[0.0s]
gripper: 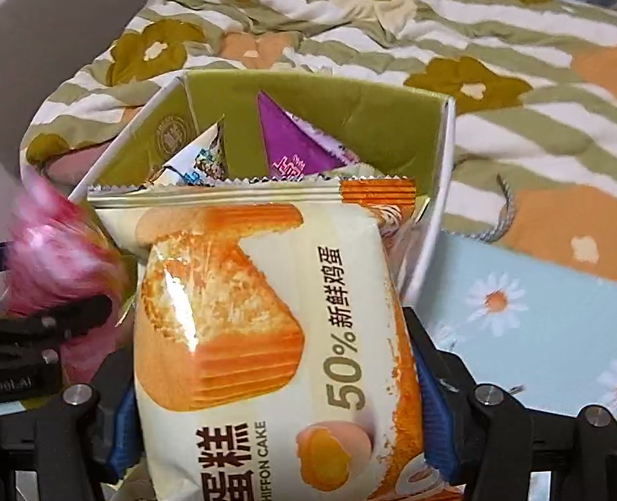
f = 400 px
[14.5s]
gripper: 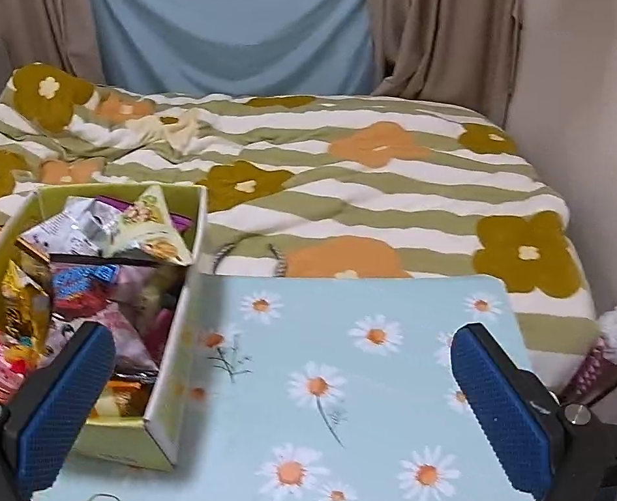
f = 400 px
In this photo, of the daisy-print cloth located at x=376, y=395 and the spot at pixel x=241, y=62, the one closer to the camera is the daisy-print cloth located at x=376, y=395.
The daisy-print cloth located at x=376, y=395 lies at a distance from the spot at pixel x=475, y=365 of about 35 centimetres.
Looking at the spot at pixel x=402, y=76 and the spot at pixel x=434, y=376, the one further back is the spot at pixel x=402, y=76.
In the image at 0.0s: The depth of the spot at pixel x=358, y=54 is 86 centimetres.
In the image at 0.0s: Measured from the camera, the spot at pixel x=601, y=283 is 30 centimetres away.
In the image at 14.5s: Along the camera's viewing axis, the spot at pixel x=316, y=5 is 146 centimetres out.
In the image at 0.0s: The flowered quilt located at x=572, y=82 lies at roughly 67 centimetres from the camera.
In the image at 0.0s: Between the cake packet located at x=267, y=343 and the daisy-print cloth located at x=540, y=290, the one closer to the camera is the cake packet.
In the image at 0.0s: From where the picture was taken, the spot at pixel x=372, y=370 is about 9 centimetres away.
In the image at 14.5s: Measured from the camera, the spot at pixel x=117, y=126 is 117 centimetres away.
